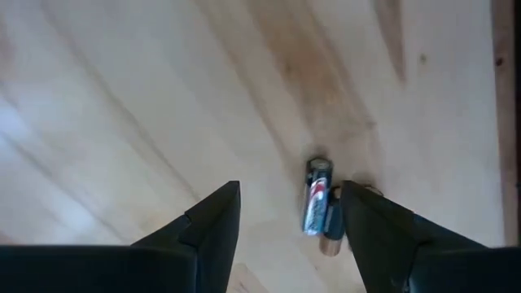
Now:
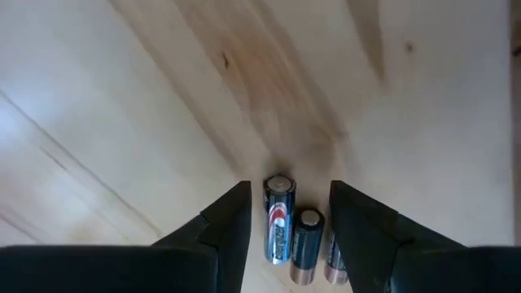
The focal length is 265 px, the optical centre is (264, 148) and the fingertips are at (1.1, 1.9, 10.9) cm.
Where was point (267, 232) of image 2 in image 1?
[306, 205]
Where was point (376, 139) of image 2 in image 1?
[397, 129]
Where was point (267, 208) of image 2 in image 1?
[309, 183]
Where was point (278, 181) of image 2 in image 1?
[319, 161]
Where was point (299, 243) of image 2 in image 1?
[333, 216]
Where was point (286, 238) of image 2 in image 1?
[322, 211]
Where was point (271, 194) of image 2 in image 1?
[315, 171]
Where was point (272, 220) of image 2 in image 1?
[313, 193]
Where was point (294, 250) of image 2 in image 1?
[326, 222]
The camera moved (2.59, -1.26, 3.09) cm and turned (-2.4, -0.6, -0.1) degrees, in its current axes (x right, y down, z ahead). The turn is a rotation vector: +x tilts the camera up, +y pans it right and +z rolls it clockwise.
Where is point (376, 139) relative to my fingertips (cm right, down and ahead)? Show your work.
Same point in image 1: (397, 129)
Lens distortion: small
Without the rotation = (397, 129) rotated by (2.4, 0.6, 0.1) degrees = (401, 118)
Parallax in x = 401 - 376 = 25 px
Pixels from centre = 401 - 264 = 137 px
Depth = (focal length * move right - pixels from centre * move ahead) / parallax = (265 * 2.59 - 137 * 3.09) / 25 = (686.35 - 423.33) / 25 = 263.02 / 25 = 10.5 cm
Right of the camera = (x - centre x) * depth / focal length = (376 - 264) * 10.5 / 265 = 4.4 cm
Down from the camera = (y - centre y) * depth / focal length = (139 - 148) * 10.5 / 265 = -0.4 cm
Offset = (right, down, depth) - fingertips = (4.4, -0.4, 10.5) - (1.1, 1.9, 10.9) = (3.3, -2.3, -0.4) cm
Between the fingers? no
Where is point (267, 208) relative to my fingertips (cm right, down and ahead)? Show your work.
Same point in image 1: (309, 183)
Lens distortion: small
Without the rotation = (309, 183) rotated by (2.4, 0.6, 0.1) degrees = (312, 172)
Parallax in x = 312 - 267 = 45 px
Pixels from centre = 312 - 264 = 48 px
Depth = (focal length * move right - pixels from centre * move ahead) / parallax = (265 * 2.59 - 48 * 3.09) / 45 = (686.35 - 148.32) / 45 = 538.03 / 45 = 12.0 cm
Right of the camera = (x - centre x) * depth / focal length = (267 - 264) * 12.0 / 265 = 0.1 cm
Down from the camera = (y - centre y) * depth / focal length = (208 - 148) * 12.0 / 265 = 2.7 cm
Offset = (right, down, depth) - fingertips = (0.1, 2.7, 12.0) - (1.1, 1.9, 10.9) = (-1.0, 0.8, 1.1) cm
Between the fingers? maybe
